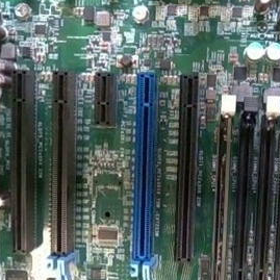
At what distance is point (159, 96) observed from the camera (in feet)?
0.669

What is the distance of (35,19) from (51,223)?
100 mm

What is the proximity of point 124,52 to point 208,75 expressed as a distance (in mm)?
43

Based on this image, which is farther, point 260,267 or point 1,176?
point 1,176

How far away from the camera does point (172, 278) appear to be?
20.1 centimetres

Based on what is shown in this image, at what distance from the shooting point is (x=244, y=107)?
0.590 feet

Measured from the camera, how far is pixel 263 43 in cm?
19.6

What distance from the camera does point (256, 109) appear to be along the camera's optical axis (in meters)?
0.178

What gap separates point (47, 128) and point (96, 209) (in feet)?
0.155

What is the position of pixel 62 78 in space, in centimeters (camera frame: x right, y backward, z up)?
(-3.6, -20.3, 2.9)

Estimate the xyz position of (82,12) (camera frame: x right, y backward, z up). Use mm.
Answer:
(-27, -210, 62)

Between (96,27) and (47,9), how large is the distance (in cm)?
2.6

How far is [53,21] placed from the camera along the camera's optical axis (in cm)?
21.2

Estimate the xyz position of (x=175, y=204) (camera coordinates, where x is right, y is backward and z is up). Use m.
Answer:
(0.018, -0.202, -0.032)

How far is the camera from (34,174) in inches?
8.32

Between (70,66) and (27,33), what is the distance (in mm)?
26

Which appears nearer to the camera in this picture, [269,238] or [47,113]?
[269,238]

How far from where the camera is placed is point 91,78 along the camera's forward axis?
8.22 inches

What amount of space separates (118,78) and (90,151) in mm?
38

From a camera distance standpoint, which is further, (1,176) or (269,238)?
(1,176)

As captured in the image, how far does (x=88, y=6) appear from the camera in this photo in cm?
20.9
